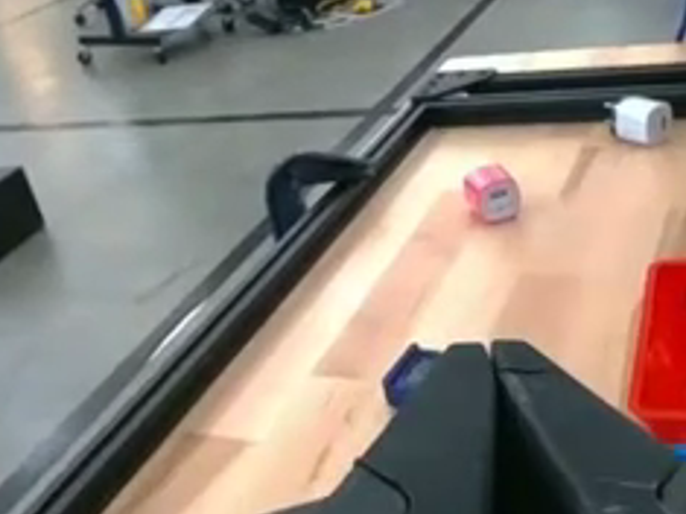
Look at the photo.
From where the picture was taken, the point at (65, 62) is about 4.59 metres away.
Between the point at (62, 267) and the point at (310, 240), the one closer to the camera is the point at (310, 240).
The Euclidean distance from the point at (103, 97) to the point at (65, 62) measures 0.71 metres.
The range from the camera to the point at (448, 138) is 0.76 metres.
